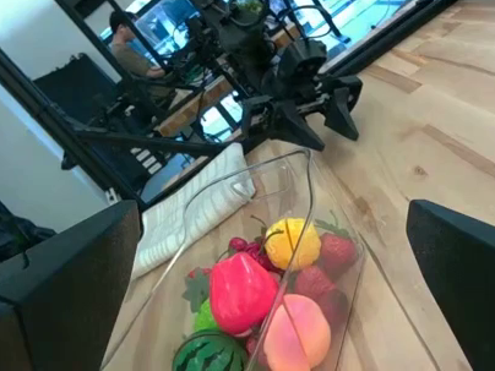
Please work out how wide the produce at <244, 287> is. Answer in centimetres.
5.2
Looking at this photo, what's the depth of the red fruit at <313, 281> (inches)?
13.0
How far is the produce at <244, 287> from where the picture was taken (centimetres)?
30.6
